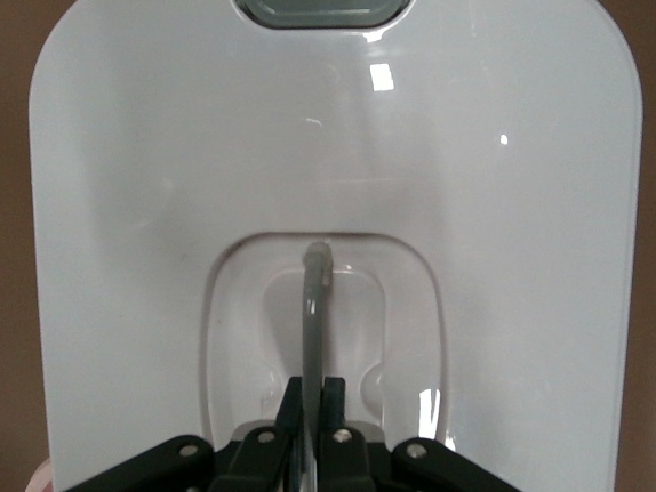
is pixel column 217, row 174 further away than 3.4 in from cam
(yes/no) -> yes
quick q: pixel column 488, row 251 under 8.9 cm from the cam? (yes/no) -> no
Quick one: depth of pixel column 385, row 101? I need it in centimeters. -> 15.5 cm
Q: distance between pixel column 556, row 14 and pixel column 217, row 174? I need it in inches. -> 5.1 in
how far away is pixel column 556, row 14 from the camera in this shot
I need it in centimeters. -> 14.5 cm
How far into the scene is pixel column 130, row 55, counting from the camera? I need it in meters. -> 0.157 m
